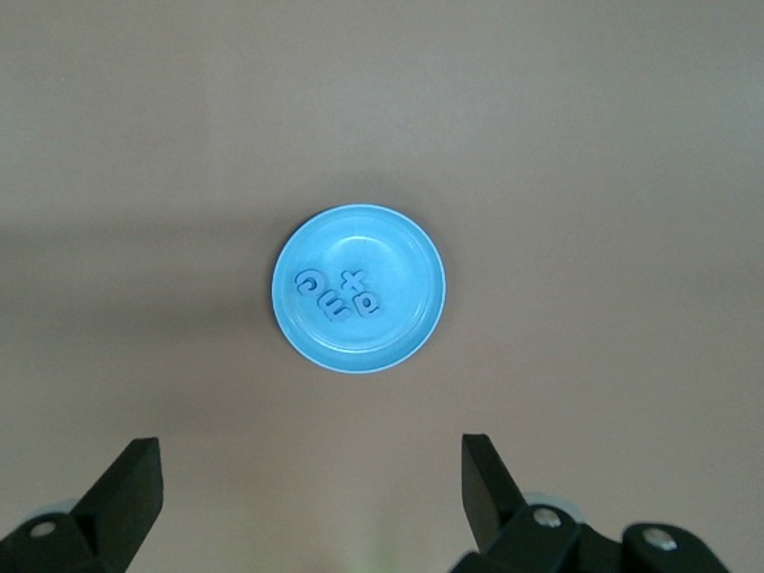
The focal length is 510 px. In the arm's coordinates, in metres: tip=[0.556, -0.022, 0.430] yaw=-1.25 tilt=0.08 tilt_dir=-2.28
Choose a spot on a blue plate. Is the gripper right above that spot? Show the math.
Blue plate: at (412, 333)
Spot straight below the gripper: (316, 243)
Offset right in the image ≈ 0.109 m
Offset up in the image ≈ -0.106 m
Image right, in the arm's axes = (cos(yaw), sin(yaw)) = (cos(-1.25), sin(-1.25)) = (0.315, -0.949)
Image up, in the arm's axes = (-sin(yaw), cos(yaw)) = (0.949, 0.315)
Move = offset right × image right + offset up × image up = 0.109 × (0.315, -0.949) + (-0.106) × (0.949, 0.315) = (-0.066, -0.137) m
Goal = tip + move = (0.556, -0.022) + (-0.066, -0.137) = (0.490, -0.159) m
Distance to move = √((-0.066)² + (-0.137)²) = 0.152 m
Lined up (within 0.02 m)? 0.152 ≥ 0.02, so no
